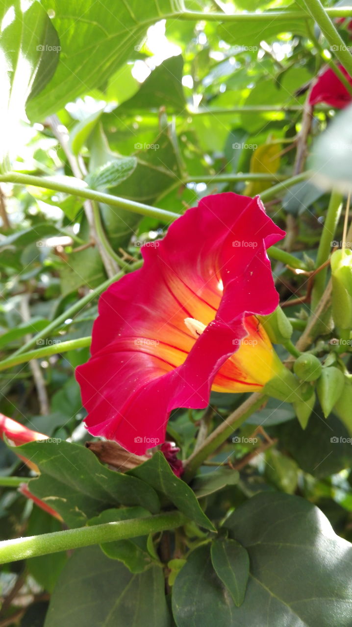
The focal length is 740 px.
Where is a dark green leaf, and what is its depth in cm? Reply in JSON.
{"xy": [231, 566], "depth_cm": 20.6}
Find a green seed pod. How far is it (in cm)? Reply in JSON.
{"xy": [329, 388], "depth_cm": 20.6}
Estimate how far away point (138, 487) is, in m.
0.216
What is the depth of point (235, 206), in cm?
20.8
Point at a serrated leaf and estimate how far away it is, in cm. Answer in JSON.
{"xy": [171, 488], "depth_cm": 20.8}
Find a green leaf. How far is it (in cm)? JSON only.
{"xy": [82, 481], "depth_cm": 22.0}
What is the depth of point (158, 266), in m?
0.229
